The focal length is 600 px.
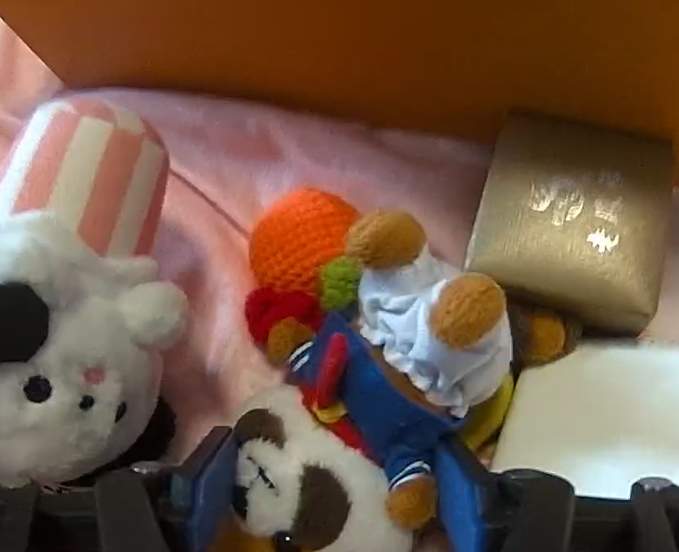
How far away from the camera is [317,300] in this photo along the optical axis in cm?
17.8

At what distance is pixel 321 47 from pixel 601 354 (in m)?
0.127

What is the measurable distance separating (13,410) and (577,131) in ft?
0.572

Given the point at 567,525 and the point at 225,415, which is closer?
the point at 567,525

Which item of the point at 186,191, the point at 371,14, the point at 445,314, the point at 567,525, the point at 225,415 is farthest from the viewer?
the point at 186,191

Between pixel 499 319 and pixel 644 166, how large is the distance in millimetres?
84

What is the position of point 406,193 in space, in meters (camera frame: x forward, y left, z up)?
(0.211, -0.023, 0.029)

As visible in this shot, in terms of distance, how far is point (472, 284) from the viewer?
122 millimetres

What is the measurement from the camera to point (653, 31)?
0.130m

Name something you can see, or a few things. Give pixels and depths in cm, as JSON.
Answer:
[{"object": "blue sailor suit", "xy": [388, 395], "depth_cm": 12.6}, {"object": "gold box", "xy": [576, 224], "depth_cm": 16.3}, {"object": "white flat box", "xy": [600, 411], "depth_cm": 15.1}, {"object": "bunny", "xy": [63, 378], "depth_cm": 13.6}, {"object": "orange crocheted ball", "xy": [303, 232], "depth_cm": 18.4}]

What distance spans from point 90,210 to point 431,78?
109 millimetres

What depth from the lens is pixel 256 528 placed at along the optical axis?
0.125 m

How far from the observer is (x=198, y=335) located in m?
0.203

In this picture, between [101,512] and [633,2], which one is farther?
[633,2]

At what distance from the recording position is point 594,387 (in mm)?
156

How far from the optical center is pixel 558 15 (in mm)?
139

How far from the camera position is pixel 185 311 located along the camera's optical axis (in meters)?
0.161

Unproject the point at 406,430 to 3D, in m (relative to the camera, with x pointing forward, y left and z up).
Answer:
(0.127, -0.014, -0.033)
